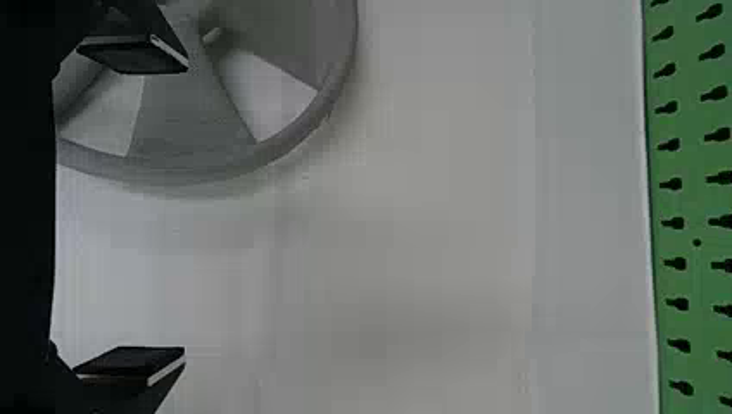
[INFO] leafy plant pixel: not visible
[INFO] the wheel @ (185, 130) depth estimate: 28 cm
